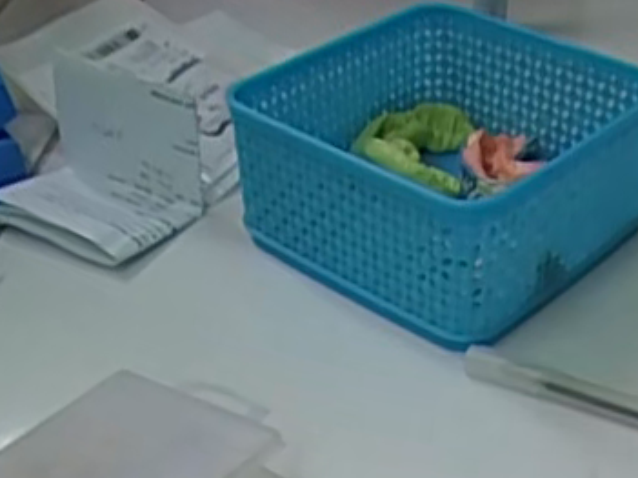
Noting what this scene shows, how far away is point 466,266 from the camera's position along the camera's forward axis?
0.36m

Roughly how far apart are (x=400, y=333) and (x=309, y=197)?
60 mm

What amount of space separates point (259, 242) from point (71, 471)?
16.3 cm

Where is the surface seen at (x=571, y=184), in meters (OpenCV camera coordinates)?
(0.090, -0.020, 0.375)

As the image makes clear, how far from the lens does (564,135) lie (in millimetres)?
459

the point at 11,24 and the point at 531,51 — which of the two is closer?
the point at 531,51

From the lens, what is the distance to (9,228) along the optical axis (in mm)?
451

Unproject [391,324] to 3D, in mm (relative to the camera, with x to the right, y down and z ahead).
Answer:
(27, 32, 392)

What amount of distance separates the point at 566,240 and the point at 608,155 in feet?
0.11

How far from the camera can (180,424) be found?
12.18 inches

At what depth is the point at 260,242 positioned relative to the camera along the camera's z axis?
43.4cm

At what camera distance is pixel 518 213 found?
13.97 inches

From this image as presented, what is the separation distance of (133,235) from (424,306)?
13.0 centimetres

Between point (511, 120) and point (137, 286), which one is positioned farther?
point (511, 120)

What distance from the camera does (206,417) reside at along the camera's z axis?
31.4 centimetres

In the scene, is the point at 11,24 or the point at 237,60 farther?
the point at 11,24

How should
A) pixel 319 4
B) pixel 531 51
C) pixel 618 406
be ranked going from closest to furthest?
pixel 618 406 → pixel 531 51 → pixel 319 4

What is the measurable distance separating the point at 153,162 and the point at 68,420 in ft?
0.57

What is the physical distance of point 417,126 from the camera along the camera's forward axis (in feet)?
1.55

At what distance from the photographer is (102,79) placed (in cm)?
44.8

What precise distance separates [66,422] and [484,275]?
14.4cm

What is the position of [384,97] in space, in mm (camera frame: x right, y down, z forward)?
(30, -63, 485)

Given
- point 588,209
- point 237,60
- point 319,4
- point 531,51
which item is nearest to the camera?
point 588,209
